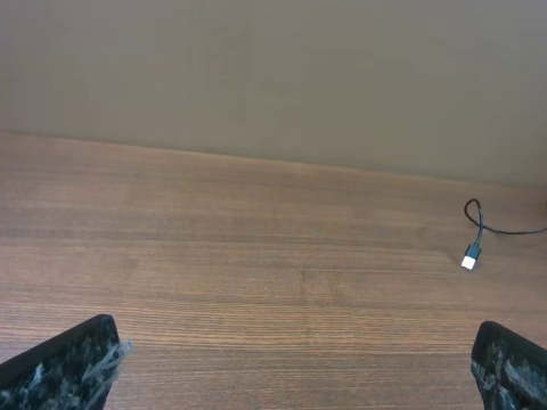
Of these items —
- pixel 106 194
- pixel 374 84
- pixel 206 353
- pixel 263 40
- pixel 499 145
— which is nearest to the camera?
pixel 206 353

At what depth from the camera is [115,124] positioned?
60.2 centimetres

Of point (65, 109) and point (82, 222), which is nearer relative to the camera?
point (82, 222)

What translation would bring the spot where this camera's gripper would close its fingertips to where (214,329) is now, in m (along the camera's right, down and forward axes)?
(-0.055, 0.070, 0.217)

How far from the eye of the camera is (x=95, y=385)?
0.287 ft

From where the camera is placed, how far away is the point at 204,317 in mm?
322

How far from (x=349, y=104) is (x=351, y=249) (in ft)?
0.904

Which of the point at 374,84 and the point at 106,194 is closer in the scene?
the point at 106,194

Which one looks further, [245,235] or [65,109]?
[65,109]

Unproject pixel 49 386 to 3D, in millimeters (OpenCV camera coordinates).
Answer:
(-42, 34, 73)

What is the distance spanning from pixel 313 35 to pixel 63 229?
0.418 m

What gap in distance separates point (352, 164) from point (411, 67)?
0.607 feet

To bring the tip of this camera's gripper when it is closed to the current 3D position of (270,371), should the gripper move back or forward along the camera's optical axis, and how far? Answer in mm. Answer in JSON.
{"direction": "forward", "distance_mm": 188}

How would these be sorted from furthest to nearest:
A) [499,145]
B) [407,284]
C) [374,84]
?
[499,145] > [374,84] > [407,284]

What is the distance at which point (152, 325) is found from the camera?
30.9 centimetres

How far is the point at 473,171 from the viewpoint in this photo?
66.9 centimetres

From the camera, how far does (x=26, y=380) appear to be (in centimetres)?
6.7

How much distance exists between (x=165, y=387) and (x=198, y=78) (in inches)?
17.52

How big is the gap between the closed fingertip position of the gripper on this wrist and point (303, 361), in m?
0.220

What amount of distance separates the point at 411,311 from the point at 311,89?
1.235 ft

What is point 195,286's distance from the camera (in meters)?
0.354

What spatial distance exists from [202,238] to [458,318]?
281 millimetres

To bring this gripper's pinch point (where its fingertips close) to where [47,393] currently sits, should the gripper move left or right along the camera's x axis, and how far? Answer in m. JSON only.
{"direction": "left", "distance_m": 0.049}

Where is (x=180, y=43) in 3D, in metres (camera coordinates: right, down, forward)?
(-0.133, -0.233, 0.545)

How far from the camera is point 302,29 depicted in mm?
539

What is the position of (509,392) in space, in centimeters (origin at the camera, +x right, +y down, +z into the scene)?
(5.2, 4.2, 7.7)

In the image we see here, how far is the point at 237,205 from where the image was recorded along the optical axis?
490 millimetres
